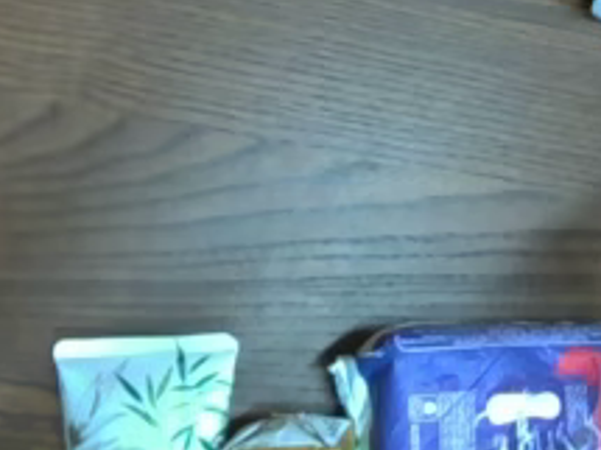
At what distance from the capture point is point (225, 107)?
41.7 centimetres

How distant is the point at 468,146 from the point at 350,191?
6.2 centimetres

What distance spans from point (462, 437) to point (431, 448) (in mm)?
13

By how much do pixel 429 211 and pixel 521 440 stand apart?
0.11 metres

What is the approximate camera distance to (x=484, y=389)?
0.37 m

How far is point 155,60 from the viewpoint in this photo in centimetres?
41.4

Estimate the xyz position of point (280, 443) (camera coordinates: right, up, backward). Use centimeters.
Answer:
(-0.7, -8.5, -36.6)

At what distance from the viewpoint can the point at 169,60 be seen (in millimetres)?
415

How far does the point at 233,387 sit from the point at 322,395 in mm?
40

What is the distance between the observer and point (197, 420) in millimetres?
384

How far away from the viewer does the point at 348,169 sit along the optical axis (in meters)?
0.42

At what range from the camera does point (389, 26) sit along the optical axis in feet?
1.42

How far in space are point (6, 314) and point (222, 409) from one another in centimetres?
10.1

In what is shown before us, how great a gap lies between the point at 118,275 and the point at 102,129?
6.5 centimetres

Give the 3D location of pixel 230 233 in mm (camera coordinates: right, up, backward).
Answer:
(-31, -3, -414)

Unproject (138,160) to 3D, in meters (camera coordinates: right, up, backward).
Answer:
(-0.072, 0.029, -0.410)

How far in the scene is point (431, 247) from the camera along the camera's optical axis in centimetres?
42.8

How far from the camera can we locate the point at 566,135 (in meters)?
0.44
